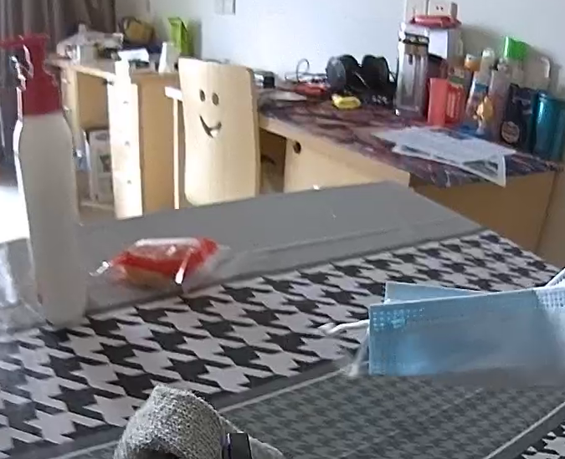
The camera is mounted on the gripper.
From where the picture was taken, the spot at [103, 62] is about 2295 mm away.
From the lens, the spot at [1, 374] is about 273 mm away.
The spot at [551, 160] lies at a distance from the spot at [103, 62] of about 2009 mm.
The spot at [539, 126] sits 1056 mm from the camera.
